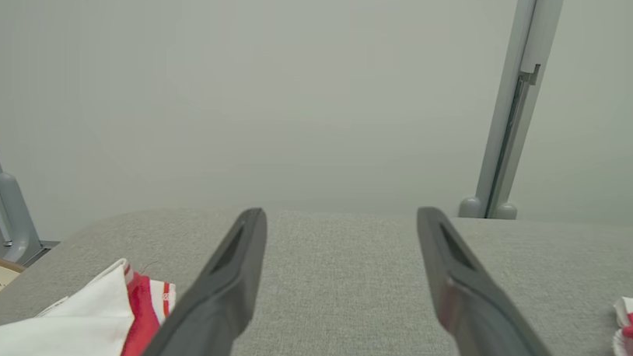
[INFO] the surface at column 193, row 347 depth: 0.07 metres.
[INFO] closer: the surface at column 53, row 317 or the surface at column 243, row 292: The surface at column 243, row 292.
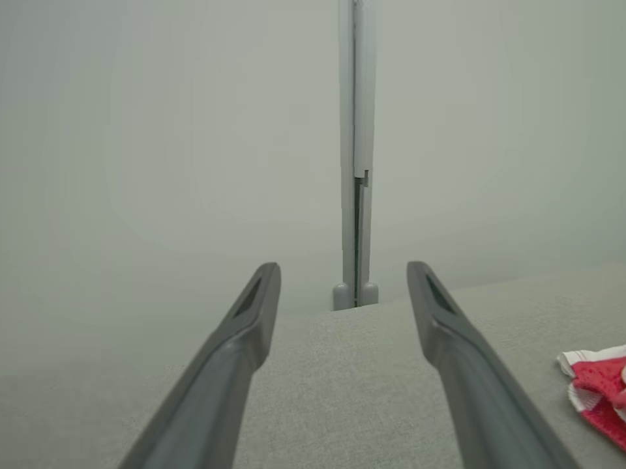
[INFO] the surface at column 619, row 123 depth: 0.72 metres.
[INFO] closer: the surface at column 38, row 385 or the surface at column 597, row 389: The surface at column 597, row 389.
